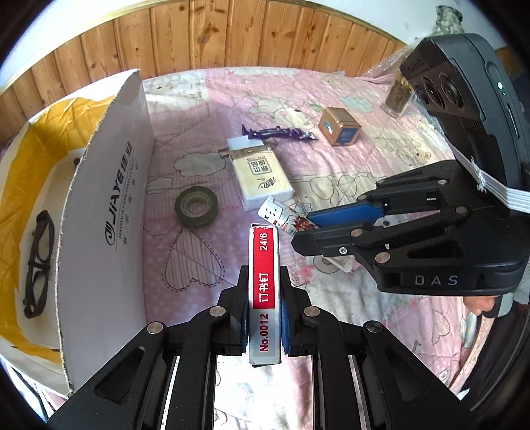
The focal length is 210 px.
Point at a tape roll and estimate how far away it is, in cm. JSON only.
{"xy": [192, 199], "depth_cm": 21.6}
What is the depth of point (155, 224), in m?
0.201
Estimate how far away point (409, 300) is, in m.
0.188
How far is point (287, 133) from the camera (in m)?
0.266
